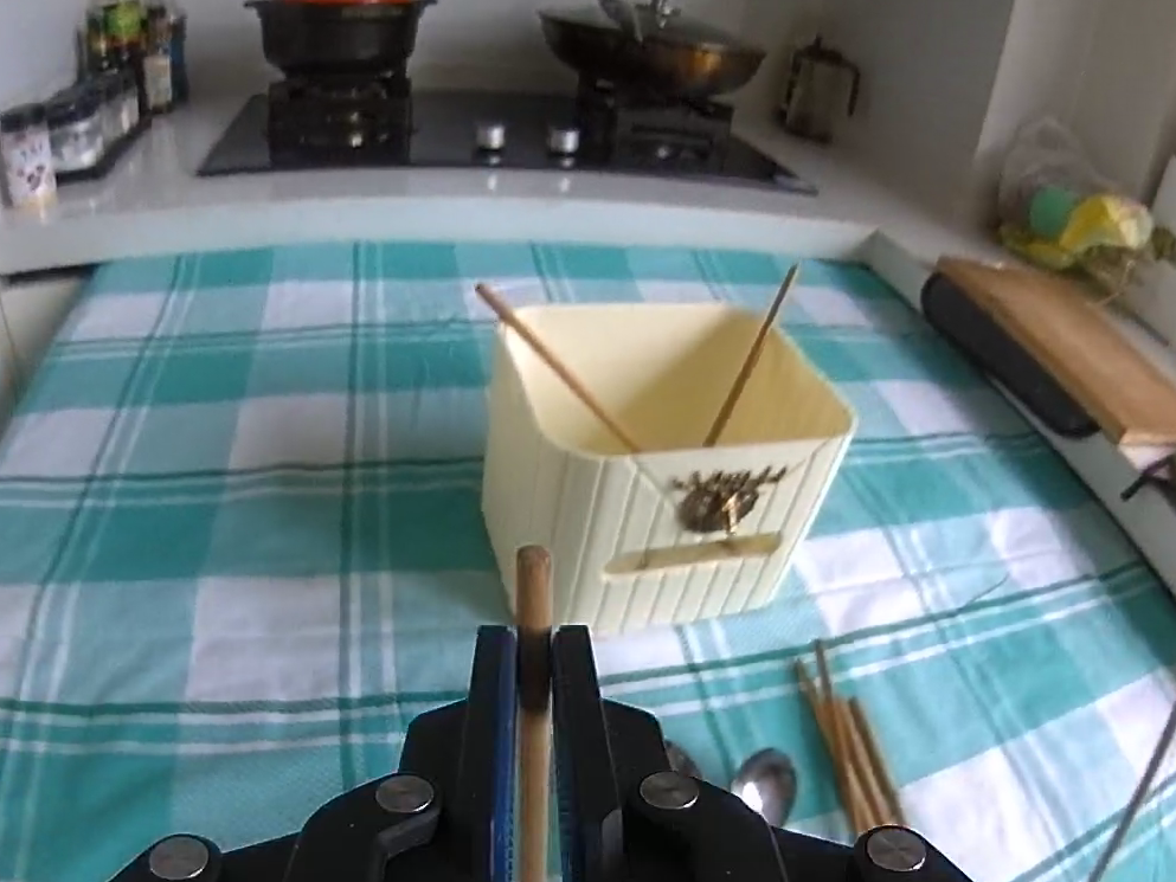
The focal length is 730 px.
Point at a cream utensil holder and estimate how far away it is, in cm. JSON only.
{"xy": [680, 529], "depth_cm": 33.0}
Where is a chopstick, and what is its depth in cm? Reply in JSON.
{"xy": [515, 316], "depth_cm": 37.0}
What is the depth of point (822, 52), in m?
1.06
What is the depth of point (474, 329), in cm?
60.4
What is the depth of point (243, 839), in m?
0.27
